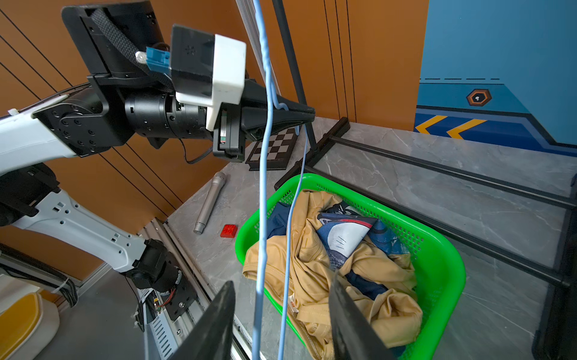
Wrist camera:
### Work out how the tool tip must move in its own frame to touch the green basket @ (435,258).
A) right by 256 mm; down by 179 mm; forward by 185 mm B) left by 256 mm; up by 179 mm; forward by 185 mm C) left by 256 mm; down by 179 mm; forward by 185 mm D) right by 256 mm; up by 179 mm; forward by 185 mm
A) right by 256 mm; down by 179 mm; forward by 185 mm

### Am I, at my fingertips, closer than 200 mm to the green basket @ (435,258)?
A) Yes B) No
B) No

